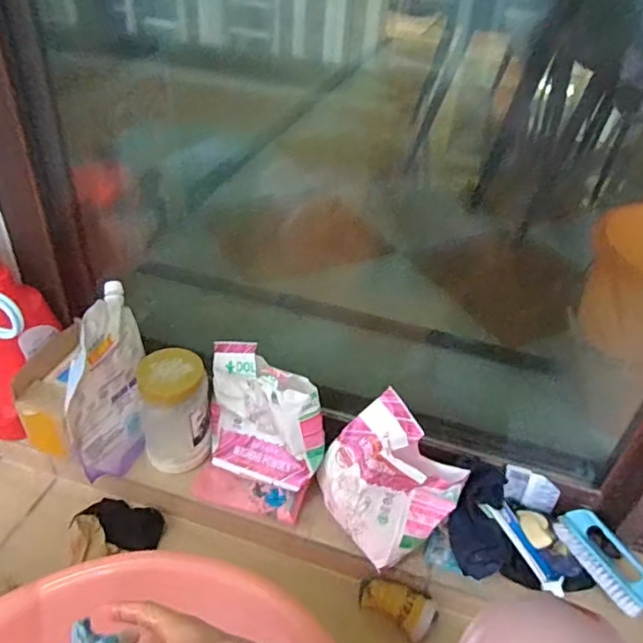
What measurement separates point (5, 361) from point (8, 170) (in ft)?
0.930

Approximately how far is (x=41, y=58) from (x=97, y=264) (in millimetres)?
316

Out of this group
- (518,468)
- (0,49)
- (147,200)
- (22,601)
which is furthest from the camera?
(147,200)

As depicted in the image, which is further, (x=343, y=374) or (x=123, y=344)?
(x=343, y=374)

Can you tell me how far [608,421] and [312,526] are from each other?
0.505 metres

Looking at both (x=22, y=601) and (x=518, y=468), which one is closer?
(x=22, y=601)

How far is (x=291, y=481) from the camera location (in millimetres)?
793

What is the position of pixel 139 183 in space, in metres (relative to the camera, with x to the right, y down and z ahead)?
(-0.405, -0.308, 1.239)

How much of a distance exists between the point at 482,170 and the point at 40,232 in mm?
1146

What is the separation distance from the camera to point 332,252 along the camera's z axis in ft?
4.481

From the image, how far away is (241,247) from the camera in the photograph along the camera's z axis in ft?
4.417

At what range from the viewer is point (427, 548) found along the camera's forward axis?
77.1 cm

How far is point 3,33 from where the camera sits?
2.231 feet

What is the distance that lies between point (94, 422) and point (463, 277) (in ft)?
2.892

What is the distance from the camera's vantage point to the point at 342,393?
0.883 m

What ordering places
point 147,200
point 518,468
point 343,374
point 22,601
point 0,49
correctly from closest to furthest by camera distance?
point 22,601
point 0,49
point 518,468
point 343,374
point 147,200

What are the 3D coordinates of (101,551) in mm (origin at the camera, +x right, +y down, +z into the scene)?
(-316, 330, 797)

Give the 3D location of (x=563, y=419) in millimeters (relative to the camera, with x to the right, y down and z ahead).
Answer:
(396, 159, 909)

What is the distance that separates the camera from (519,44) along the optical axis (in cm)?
133.2

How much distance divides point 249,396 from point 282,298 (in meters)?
0.405

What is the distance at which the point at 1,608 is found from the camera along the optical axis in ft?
1.866

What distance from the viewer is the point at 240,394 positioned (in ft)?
2.710

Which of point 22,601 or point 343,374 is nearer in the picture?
point 22,601
